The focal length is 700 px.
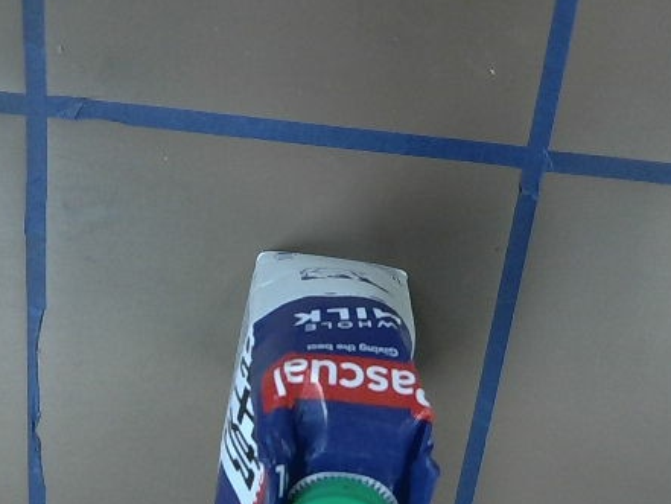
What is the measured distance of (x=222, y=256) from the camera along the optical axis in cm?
35.1

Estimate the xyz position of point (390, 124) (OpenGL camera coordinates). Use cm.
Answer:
(2.6, 6.0, -33.6)

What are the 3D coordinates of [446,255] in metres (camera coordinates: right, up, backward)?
(0.055, -0.002, -0.352)

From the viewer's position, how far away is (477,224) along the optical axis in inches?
13.72

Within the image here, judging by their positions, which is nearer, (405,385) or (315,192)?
(405,385)

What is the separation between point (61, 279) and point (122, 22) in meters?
0.129

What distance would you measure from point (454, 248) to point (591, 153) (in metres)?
0.078

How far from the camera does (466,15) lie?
324 millimetres

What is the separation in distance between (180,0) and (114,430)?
223mm

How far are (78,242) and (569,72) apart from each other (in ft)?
0.816

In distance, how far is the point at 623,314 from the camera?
0.362m

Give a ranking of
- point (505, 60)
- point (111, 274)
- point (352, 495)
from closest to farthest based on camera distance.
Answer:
point (352, 495) → point (505, 60) → point (111, 274)

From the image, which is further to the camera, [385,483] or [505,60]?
[505,60]

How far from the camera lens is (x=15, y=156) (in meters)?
0.337

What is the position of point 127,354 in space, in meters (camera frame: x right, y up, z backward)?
(-0.110, -0.054, -0.364)

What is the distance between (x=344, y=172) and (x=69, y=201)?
136 mm

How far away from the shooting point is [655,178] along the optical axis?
34.4 cm

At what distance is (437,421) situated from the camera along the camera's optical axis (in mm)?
376

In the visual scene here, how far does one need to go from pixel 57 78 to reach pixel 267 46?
9.9 cm

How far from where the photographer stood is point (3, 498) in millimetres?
386

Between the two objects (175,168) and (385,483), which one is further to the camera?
(175,168)

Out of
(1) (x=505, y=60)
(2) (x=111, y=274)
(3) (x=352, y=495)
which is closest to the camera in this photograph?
(3) (x=352, y=495)

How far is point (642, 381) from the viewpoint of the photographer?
37.1 centimetres
